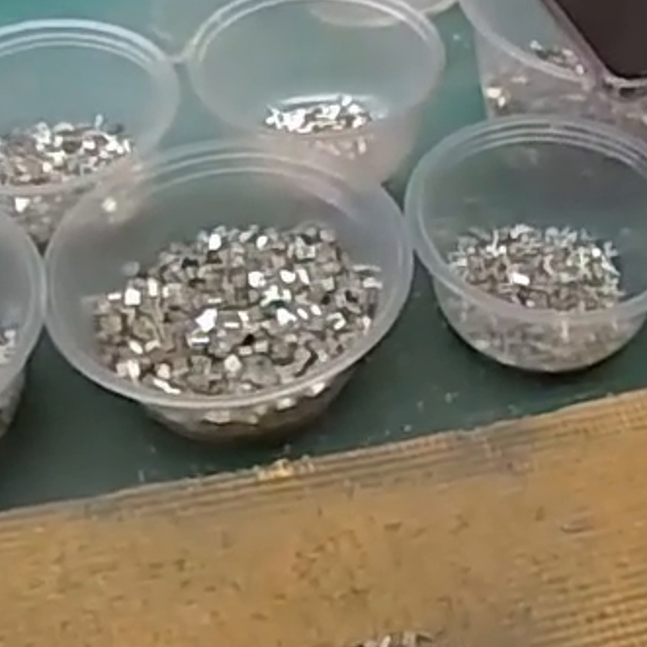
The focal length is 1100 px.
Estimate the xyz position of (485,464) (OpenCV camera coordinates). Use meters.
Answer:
(0.062, 0.053, 0.416)

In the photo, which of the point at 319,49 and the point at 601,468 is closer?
the point at 601,468

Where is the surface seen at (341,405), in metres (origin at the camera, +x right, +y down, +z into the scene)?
(0.007, 0.033, 0.446)

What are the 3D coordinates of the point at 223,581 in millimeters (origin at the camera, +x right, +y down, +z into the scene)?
(-34, 90, 393)

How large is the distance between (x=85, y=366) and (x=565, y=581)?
7.29 inches

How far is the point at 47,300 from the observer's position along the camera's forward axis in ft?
1.342

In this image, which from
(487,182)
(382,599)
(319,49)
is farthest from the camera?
(319,49)

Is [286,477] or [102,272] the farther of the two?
[102,272]

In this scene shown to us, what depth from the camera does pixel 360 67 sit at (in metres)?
0.576

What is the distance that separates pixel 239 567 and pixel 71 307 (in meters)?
0.115

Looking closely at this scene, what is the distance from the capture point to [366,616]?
1.262ft

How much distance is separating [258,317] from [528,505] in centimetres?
12.7

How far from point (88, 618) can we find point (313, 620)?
0.076 m

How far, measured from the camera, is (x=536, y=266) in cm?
46.5

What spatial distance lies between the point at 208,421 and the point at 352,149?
188 millimetres

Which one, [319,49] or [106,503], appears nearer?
[106,503]

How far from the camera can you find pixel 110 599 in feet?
1.279

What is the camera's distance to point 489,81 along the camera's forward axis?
53.3cm

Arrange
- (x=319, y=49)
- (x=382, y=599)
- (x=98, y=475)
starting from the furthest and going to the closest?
(x=319, y=49)
(x=98, y=475)
(x=382, y=599)

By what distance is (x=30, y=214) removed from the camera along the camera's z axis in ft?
1.654

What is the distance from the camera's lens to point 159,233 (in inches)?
18.90

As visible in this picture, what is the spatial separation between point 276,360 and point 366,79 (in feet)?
0.685

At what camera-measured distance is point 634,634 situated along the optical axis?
0.370 meters
